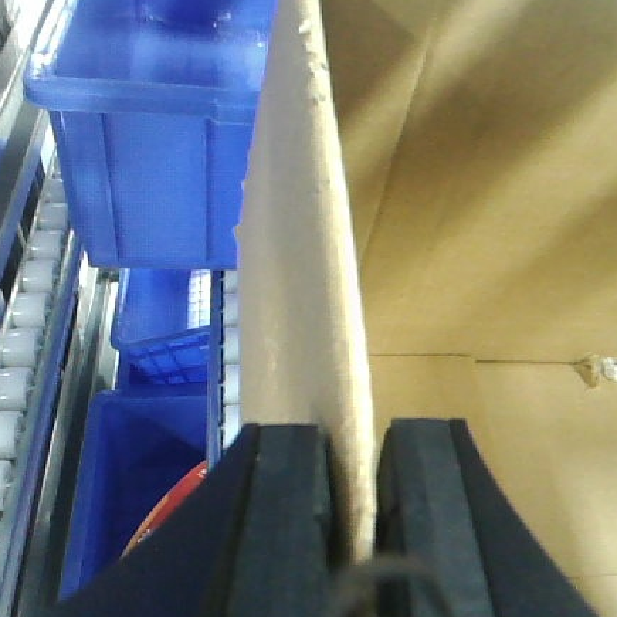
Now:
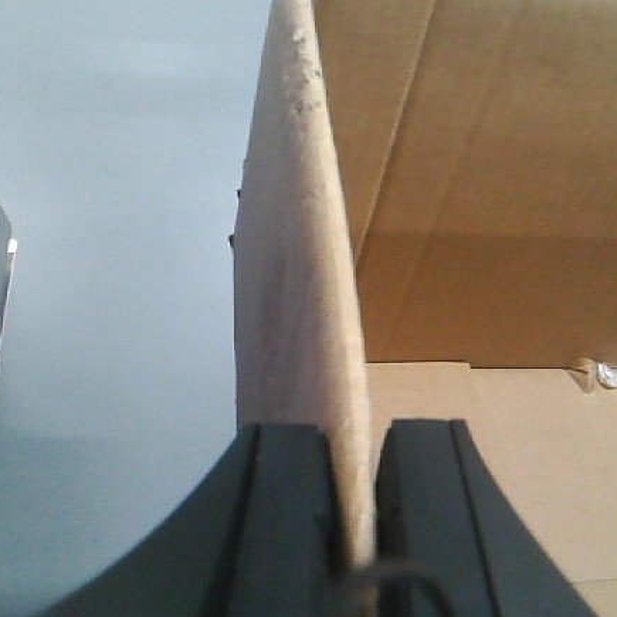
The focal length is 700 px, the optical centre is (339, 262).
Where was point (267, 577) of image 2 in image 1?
on the gripper
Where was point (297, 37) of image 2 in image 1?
[302, 29]
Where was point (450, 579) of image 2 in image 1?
on the gripper
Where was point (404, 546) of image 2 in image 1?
on the gripper
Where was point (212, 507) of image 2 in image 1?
on the gripper
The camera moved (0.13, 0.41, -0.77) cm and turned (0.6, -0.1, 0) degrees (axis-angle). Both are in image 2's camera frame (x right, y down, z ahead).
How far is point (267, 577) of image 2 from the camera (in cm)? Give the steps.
In image 1: it moves with the camera, so can't triangulate
Depth ≈ 7.4 cm
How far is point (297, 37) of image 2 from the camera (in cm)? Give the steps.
In image 1: (302, 29)
Lens distortion: small
With the camera's turn undone = (302, 29) rotated by (-0.6, 0.1, 0) degrees = (303, 37)
Disparity in x = 303 - 297 = 6 px, too small to triangulate
Depth ≈ 16.7 cm
